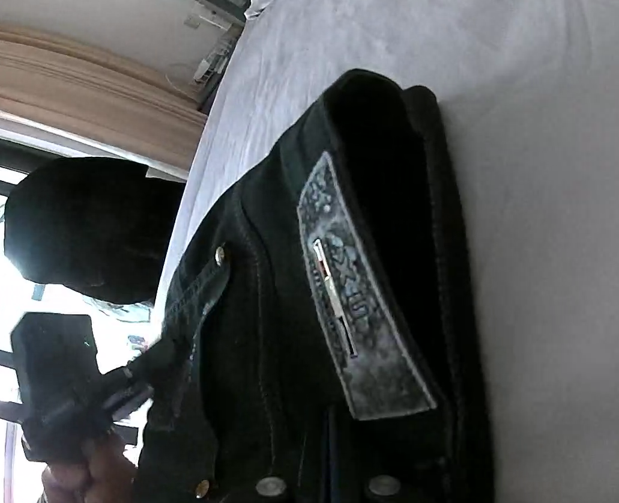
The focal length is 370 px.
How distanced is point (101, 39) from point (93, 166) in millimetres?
1113

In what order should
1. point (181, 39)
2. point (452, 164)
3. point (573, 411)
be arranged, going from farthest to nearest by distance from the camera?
1. point (181, 39)
2. point (452, 164)
3. point (573, 411)

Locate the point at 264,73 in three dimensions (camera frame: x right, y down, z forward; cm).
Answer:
(-7.2, -28.2, 52.8)

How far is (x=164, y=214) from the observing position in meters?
1.30

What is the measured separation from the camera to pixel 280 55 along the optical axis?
47.8 centimetres

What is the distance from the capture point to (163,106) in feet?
5.86

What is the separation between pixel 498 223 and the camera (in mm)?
110

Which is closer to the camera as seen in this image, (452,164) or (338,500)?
(338,500)

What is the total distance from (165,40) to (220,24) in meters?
0.37

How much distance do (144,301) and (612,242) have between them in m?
1.30

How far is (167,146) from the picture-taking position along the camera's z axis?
1.72 m

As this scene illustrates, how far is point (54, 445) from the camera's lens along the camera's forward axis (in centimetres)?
18.4

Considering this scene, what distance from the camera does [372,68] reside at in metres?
0.23

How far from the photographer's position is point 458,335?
102mm

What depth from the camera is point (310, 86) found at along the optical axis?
314 millimetres

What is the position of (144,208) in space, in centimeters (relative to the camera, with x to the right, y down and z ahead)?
(-60.7, -17.7, 126.5)

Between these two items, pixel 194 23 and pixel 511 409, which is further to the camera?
pixel 194 23

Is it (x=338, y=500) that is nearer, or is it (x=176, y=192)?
(x=338, y=500)

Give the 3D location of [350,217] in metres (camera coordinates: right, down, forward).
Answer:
(0.013, -0.011, 0.114)

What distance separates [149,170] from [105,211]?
510 millimetres

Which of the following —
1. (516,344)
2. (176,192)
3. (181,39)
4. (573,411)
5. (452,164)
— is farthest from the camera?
(181,39)

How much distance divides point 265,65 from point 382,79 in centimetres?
48.3

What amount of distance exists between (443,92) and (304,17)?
423 mm
